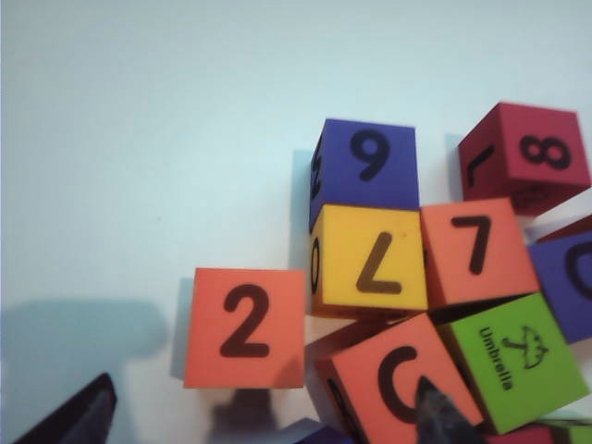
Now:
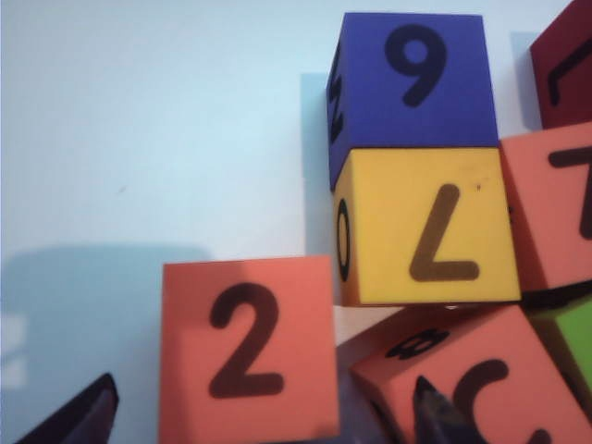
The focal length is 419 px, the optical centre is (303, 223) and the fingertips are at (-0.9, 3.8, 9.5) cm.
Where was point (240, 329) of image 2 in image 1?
[243, 313]
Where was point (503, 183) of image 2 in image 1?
[421, 234]
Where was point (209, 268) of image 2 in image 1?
[226, 273]
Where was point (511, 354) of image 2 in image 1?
[419, 344]
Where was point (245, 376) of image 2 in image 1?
[244, 344]
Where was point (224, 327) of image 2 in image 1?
[232, 311]
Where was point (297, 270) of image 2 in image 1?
[283, 278]
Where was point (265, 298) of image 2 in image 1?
[261, 295]
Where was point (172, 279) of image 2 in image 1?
[201, 278]
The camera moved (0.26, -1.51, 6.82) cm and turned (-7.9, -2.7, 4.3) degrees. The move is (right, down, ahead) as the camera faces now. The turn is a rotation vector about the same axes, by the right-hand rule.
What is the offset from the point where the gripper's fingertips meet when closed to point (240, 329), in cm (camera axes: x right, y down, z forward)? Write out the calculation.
Same point in image 1: (243, 313)
Lens distortion: small
With the camera's turn undone = (243, 313) rotated by (7.9, 2.7, -4.3) degrees = (269, 257)
Disparity in y = 257 − 329 = -72 px
Pixels from centre = 257 − 223 = 34 px
Depth = (focal length × move down − pixels from centre × move ahead) / disparity = (419 × (-1.51) − 34 × 6.82) / (-72) = (-632.69 − 231.88) / (-72) = -864.57 / (-72) = 12.0 cm
Right of the camera = (x − centre x) × depth / focal length = (240 − 303) × 12.0 / 419 = -1.8 cm
Down from the camera = (y − centre y) × depth / focal length = (329 − 223) × 12.0 / 419 = 3.0 cm
Offset = (right, down, depth) − fingertips = (-1.8, 3.0, 12.0) − (-0.9, 3.8, 9.5) = (-0.9, -0.8, 2.5) cm
Between the fingers? no
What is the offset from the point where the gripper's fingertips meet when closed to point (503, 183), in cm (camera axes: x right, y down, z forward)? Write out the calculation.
Same point in image 1: (421, 234)
Lens distortion: small
With the camera's turn undone = (421, 234) rotated by (7.9, 2.7, -4.3) degrees = (442, 166)
Disparity in x = 442 − 503 = -61 px
Pixels from centre = 442 − 303 = 139 px
Depth = (focal length × move right − pixels from centre × move ahead) / disparity = (419 × 0.26 − 139 × 6.82) / (-61) = (108.94 − 947.98) / (-61) = -839.04 / (-61) = 13.8 cm
Right of the camera = (x − centre x) × depth / focal length = (503 − 303) × 13.8 / 419 = 6.6 cm
Down from the camera = (y − centre y) × depth / focal length = (183 − 223) × 13.8 / 419 = -1.3 cm
Offset = (right, down, depth) − fingertips = (6.6, -1.3, 13.8) − (-0.9, 3.8, 9.5) = (7.5, -5.1, 4.3) cm
Between the fingers? no
